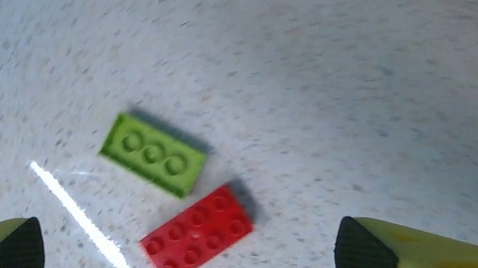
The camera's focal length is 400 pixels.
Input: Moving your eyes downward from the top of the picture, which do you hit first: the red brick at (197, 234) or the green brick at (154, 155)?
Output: the green brick
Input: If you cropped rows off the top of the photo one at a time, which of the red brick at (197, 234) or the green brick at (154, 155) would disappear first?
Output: the green brick
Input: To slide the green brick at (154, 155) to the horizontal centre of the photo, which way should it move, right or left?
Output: right
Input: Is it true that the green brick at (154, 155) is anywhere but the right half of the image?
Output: yes
